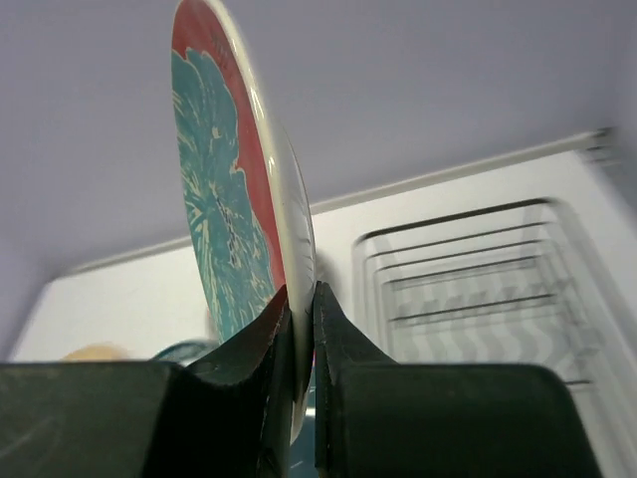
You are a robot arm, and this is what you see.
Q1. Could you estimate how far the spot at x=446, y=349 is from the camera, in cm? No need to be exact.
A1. 50 cm.

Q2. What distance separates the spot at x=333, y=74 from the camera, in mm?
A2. 571 mm.

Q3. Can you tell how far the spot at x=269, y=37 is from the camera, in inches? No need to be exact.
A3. 21 in.

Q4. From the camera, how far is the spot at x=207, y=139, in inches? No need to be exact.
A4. 8 in.

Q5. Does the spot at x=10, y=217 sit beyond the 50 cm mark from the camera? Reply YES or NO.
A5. YES.

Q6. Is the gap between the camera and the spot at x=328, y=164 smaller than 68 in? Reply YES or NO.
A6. YES.

